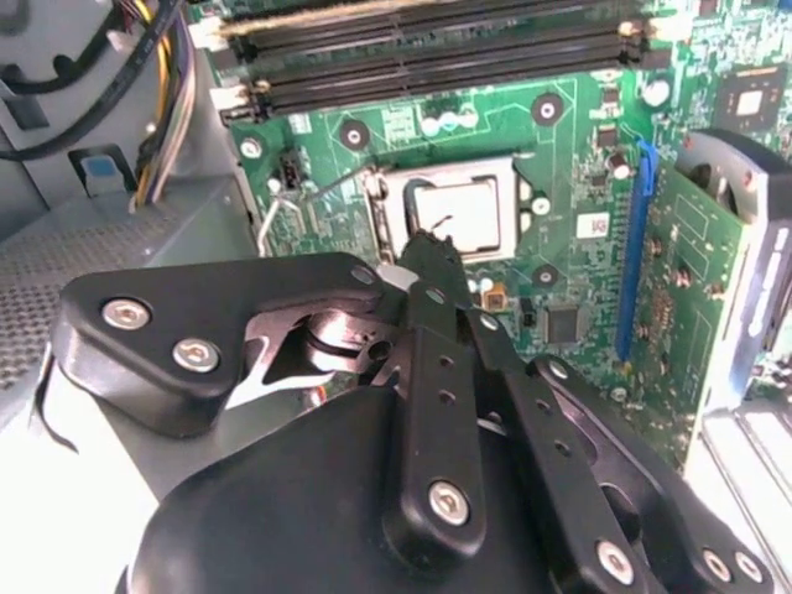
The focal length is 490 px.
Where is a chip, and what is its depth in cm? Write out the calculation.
Location: (562, 321)
Endpoints: (543, 324), (579, 324)
Apparent size = 579 - 543 = 36 px
Physical size ≈ 1.7 cm
Depth = focal length × physical size / apparent size = 490 × 1.7 / 36 = 23.1 cm
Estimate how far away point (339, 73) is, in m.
0.179
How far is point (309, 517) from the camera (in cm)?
6.1
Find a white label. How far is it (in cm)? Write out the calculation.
Location: (595, 223)
Endpoints: (577, 225), (608, 225)
Apparent size = 608 - 577 = 31 px
Physical size ≈ 1.3 cm
Depth = focal length × physical size / apparent size = 490 × 1.3 / 31 = 20.5 cm
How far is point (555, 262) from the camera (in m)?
0.222
